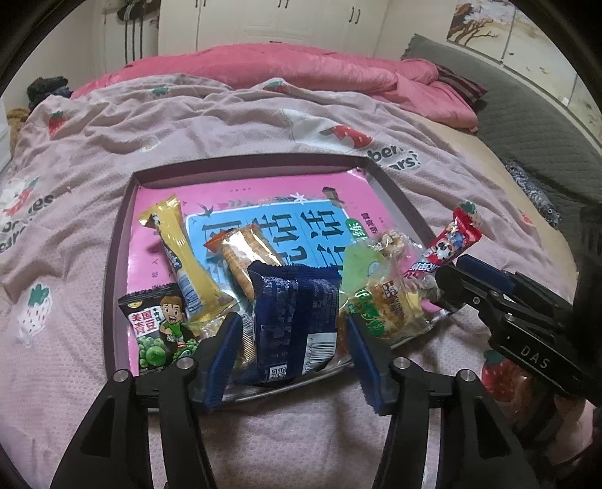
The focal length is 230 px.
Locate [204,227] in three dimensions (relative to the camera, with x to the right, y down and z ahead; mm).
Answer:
(-86, -28, 206)

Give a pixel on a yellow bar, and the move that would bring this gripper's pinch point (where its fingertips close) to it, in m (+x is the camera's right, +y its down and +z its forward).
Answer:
[180, 255], offset (-0.080, -0.036, 0.017)

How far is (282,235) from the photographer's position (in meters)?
0.22

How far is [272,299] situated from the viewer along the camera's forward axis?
10.7 cm

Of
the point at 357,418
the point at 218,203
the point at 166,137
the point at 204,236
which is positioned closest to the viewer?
the point at 357,418

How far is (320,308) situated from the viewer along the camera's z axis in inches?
4.86

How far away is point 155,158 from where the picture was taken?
0.824 feet

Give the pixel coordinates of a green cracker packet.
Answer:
(376,301)

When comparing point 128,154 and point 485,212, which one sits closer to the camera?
point 128,154

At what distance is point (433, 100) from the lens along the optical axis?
0.79 meters

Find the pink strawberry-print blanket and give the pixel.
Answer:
(75, 150)

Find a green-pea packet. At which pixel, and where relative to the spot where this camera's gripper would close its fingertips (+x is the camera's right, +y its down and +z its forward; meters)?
(158,331), offset (-0.083, 0.010, -0.013)

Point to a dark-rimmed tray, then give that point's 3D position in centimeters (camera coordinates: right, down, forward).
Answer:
(120, 240), at (-15.1, -1.5, 15.8)

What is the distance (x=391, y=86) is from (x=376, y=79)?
3.75 inches

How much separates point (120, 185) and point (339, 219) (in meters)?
0.26

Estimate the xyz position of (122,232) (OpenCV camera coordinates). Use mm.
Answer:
(-154, -23, 164)

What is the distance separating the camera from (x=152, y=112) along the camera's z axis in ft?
0.94

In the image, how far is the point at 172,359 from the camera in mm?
115

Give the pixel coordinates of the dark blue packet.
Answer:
[295,319]

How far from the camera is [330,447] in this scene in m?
0.12

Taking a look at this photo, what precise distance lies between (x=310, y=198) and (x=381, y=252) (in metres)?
0.11

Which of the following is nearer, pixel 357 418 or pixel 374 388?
pixel 374 388

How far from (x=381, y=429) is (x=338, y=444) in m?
0.04
